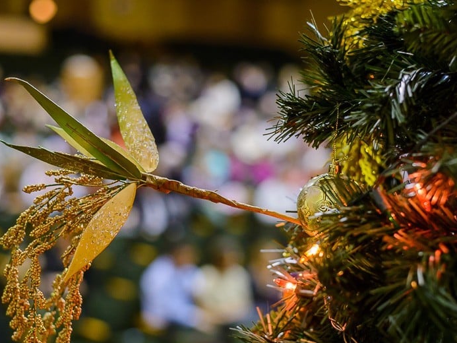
### Estimate the real-world distance between the golden leaf located at (x=133, y=121) and the decorative leaf spray located at (x=78, y=221). A rough figure will do.
about 0.12 m

### 0.52 m — is the gold ornament ball closer than that to the camera? (Y/N)
N

### Where along the depth axis is the decorative stem, counting from the camera? A rough figure will do.
about 0.94 m

### I'd like the distance from the camera to the pointed leaf located at (x=83, y=134). A rough figure will do.
about 0.89 m

